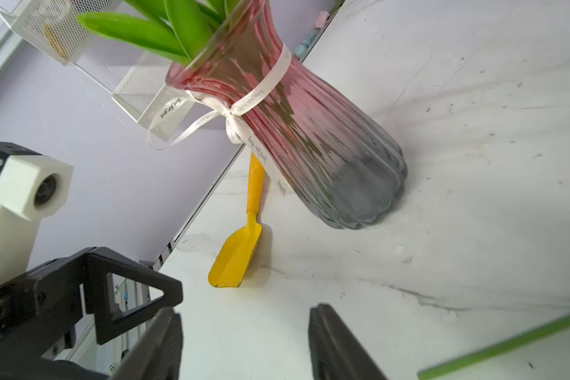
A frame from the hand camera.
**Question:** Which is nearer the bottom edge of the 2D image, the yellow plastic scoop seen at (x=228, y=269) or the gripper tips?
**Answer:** The gripper tips.

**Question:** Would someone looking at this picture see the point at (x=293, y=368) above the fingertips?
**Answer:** No.

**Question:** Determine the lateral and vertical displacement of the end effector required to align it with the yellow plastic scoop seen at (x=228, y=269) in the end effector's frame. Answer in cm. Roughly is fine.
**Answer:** Left: 2 centimeters; down: 19 centimeters.

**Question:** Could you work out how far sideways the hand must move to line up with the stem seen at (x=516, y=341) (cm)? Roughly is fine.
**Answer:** Right: 16 centimeters.

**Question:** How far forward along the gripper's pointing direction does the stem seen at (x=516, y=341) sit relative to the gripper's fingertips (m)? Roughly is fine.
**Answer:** 0.04 meters.

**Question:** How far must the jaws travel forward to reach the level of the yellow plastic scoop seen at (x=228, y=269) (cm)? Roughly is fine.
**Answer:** 21 centimeters.

